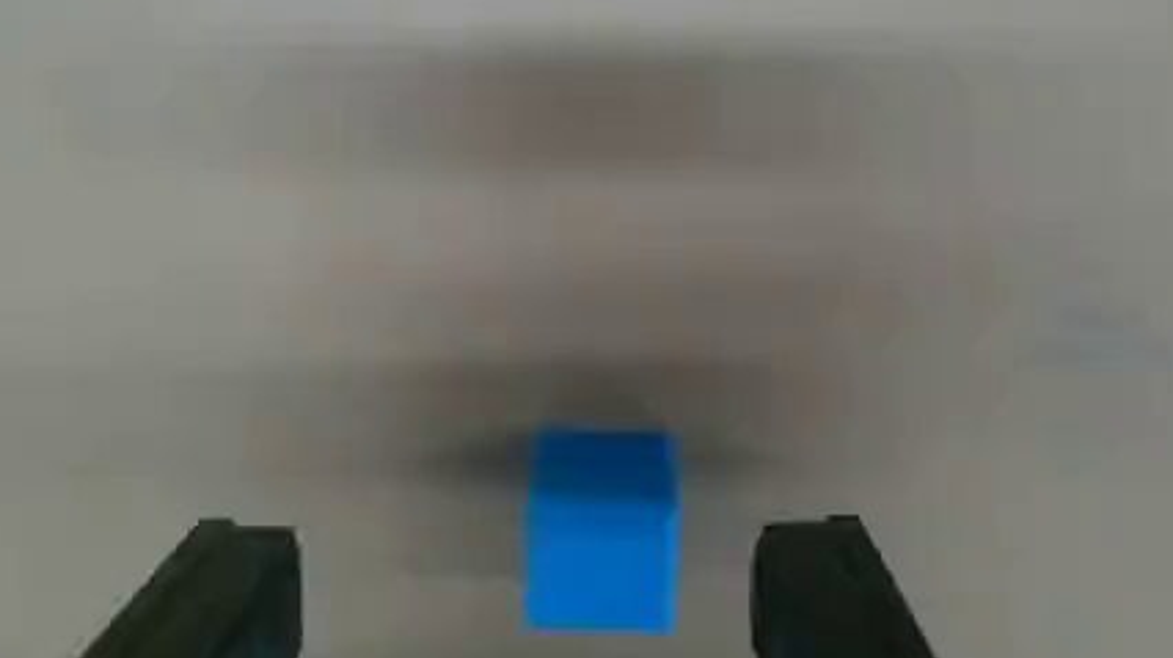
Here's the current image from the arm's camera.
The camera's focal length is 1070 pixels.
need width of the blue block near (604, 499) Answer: 34 mm, roughly.
